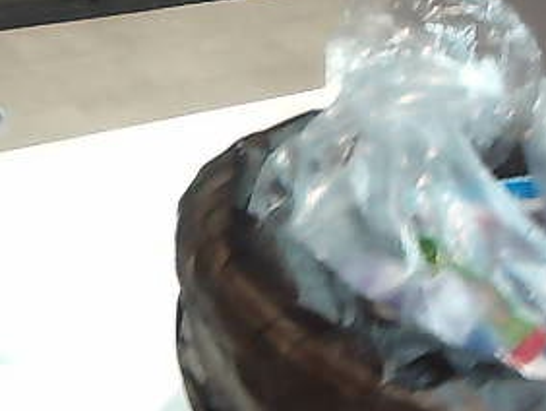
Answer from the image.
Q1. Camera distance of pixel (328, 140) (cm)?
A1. Approximately 35.1 centimetres

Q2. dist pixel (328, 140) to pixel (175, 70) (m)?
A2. Approximately 2.569 metres

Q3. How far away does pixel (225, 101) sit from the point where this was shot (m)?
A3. Approximately 2.728 metres

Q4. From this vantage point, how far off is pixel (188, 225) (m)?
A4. Approximately 0.380 metres

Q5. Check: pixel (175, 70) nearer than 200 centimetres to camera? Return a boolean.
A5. False

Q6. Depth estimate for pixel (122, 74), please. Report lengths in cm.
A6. Approximately 279.9 centimetres

